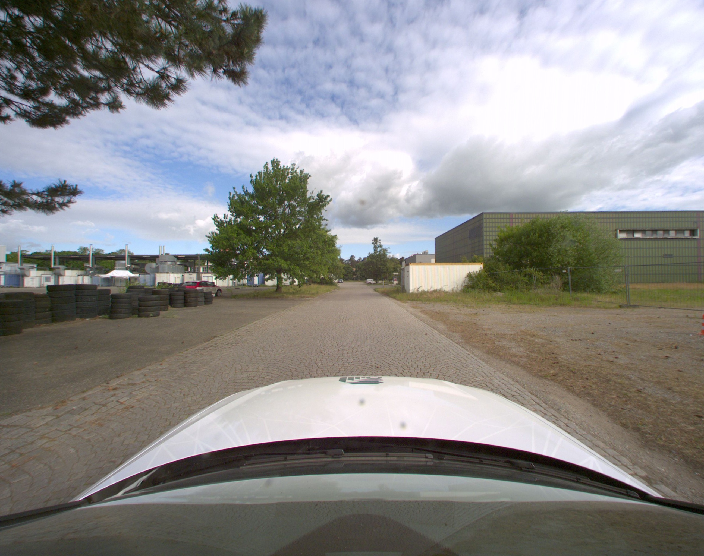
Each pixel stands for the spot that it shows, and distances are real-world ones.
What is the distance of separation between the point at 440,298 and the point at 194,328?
1416 centimetres

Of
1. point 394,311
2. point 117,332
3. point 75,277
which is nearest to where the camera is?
point 117,332

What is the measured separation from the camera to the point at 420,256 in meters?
78.6

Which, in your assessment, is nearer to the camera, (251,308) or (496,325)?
(496,325)

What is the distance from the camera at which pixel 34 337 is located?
23.2 feet

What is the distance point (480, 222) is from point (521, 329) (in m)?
33.1

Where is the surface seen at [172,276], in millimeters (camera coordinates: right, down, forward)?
(-39075, 20, 55910)

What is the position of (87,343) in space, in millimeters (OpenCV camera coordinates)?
(-6555, 1596, 6406)

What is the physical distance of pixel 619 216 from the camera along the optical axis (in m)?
35.7

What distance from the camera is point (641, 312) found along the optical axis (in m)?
10.7

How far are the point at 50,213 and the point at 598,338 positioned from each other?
12295 mm

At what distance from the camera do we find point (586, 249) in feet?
65.2

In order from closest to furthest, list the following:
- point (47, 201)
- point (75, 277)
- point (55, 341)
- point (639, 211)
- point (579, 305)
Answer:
point (47, 201) → point (55, 341) → point (579, 305) → point (639, 211) → point (75, 277)

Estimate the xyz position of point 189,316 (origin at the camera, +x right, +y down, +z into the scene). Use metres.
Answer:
(-6.83, 1.63, 10.77)

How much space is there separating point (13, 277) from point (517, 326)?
95065 mm

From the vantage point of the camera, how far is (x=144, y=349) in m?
5.90

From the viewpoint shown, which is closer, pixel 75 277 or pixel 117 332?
pixel 117 332

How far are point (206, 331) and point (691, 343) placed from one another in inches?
474

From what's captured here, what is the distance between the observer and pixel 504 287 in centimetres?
2022

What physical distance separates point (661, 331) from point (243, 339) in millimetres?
11031

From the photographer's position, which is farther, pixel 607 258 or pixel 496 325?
pixel 607 258

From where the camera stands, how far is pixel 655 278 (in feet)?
117

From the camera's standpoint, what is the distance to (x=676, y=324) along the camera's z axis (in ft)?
25.8
